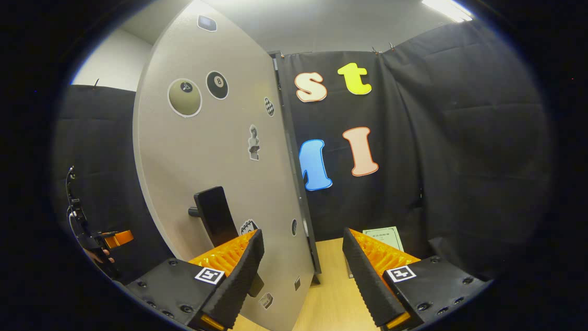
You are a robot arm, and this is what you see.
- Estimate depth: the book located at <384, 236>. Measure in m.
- The book located at <384, 236> lies at roughly 0.603 meters from the camera.
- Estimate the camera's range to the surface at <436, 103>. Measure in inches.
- The depth of the surface at <436, 103> is 22.7 inches.
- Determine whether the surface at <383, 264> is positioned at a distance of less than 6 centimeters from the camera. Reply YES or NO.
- NO
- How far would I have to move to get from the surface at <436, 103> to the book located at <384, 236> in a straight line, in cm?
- distance from the surface at <436, 103> to the book located at <384, 236> is roughly 81.6 centimeters
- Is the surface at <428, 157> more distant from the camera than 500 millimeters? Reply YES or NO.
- YES
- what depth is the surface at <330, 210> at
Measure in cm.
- Seen from the camera, the surface at <330, 210> lies at a depth of 92.0 centimeters.
